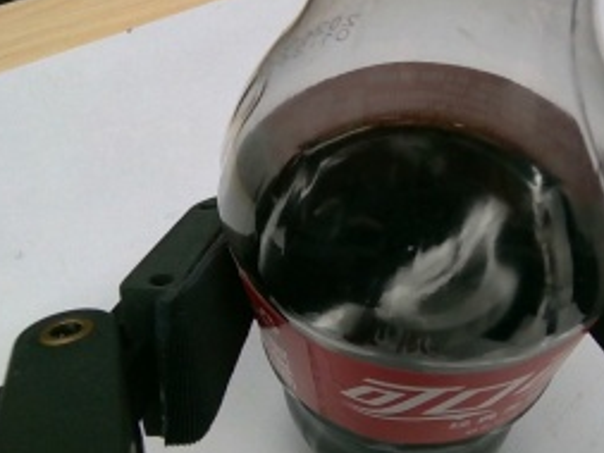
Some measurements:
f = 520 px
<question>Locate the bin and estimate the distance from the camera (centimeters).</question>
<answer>I don't see any bin in this image.</answer>
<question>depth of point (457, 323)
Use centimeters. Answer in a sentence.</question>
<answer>It's roughly 6.8 cm from the lens.</answer>
